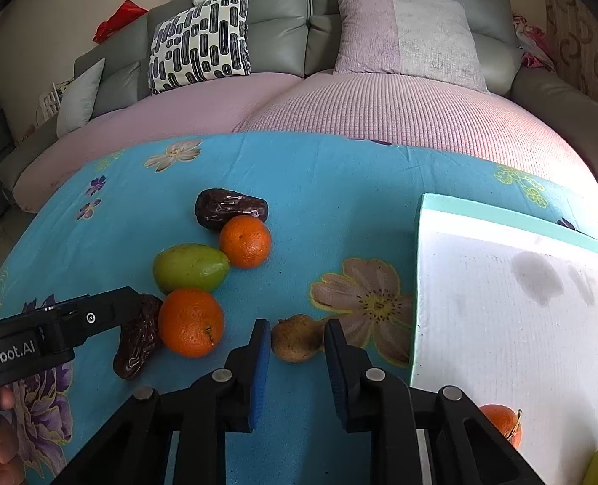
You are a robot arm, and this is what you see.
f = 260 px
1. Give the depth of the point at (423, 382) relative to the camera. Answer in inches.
About 4.2 inches.
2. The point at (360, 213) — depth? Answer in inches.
About 7.8 inches.
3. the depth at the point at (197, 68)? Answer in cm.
About 62.9 centimeters.
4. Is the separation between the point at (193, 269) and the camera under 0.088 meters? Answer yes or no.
No.
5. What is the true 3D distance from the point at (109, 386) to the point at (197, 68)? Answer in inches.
About 33.2 inches.
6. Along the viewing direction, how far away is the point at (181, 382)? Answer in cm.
About 12.0 centimeters.
